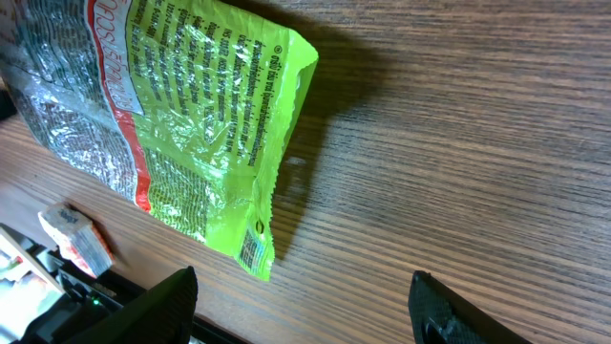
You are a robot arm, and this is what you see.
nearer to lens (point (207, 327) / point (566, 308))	point (566, 308)
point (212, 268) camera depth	23.4 cm
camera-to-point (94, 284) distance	39.0 cm
